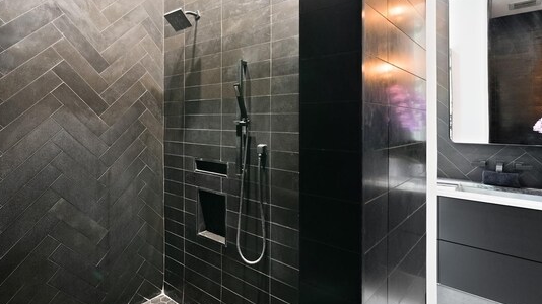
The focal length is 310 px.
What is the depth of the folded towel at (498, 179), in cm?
231.7
